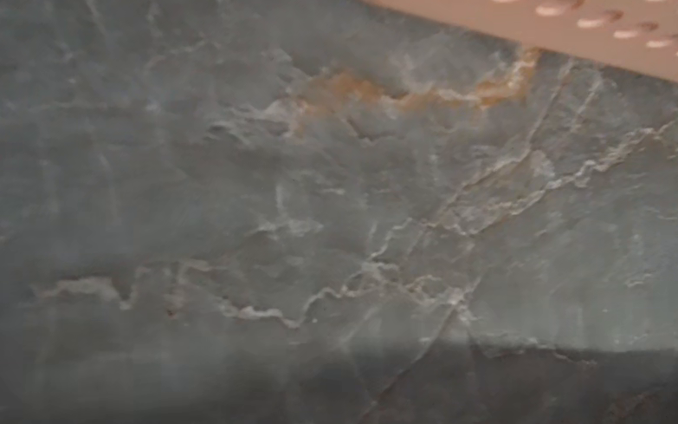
Report the depth value at the point at (x=146, y=345). (in inches)
~3.9 in
Estimate the camera's range to the point at (x=49, y=55). (in inches)
~3.9 in
Would you say the point at (x=566, y=206) is behind the point at (x=449, y=303), depth-wise, from the camera's view? Return a boolean.
True
What's the distance to the point at (x=450, y=388) from the camera position, in inches?
~5.5 in
Which is the far one, the point at (x=112, y=98) or the point at (x=392, y=146)?
The point at (x=392, y=146)
